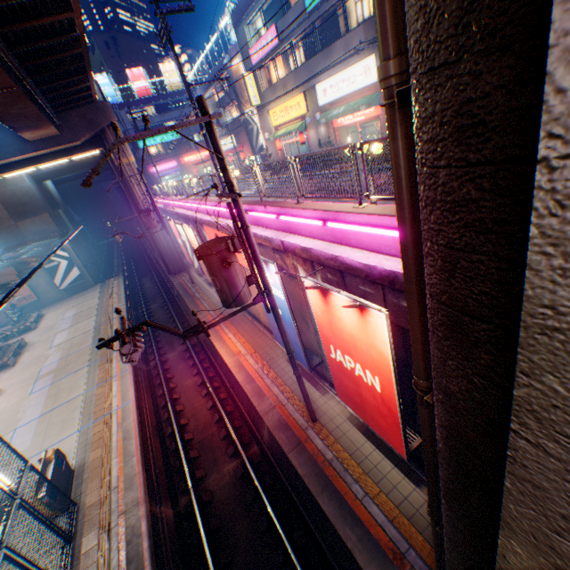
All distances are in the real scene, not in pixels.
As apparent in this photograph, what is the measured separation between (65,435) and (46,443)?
2.70 ft

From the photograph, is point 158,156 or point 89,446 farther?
point 158,156

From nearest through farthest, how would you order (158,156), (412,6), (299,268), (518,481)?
1. (412,6)
2. (518,481)
3. (299,268)
4. (158,156)

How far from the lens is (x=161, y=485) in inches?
417

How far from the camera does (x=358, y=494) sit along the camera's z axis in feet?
25.3

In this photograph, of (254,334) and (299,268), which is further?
(254,334)

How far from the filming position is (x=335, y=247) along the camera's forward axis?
6699 millimetres

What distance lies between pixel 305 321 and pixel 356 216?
5.28m

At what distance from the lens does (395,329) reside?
607cm

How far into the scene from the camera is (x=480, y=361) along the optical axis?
1627mm

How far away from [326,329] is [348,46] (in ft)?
56.2

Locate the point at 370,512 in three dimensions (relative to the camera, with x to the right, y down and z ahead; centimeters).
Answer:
(218, 584, 732)

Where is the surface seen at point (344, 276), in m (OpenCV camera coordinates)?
(1.40, -0.20, 6.73)

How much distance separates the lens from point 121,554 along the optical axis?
809 centimetres

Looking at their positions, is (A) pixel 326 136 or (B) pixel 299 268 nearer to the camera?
(B) pixel 299 268

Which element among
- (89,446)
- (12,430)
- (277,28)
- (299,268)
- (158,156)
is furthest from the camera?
(158,156)

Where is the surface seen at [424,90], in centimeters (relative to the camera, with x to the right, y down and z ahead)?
(62, -87, 127)

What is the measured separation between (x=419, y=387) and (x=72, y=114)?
29334 mm

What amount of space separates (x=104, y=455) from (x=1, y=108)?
1688 centimetres

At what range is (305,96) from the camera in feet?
69.1

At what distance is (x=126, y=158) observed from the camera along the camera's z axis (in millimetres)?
24562

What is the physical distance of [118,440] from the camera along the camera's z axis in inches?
466

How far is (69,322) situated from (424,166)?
3166 centimetres
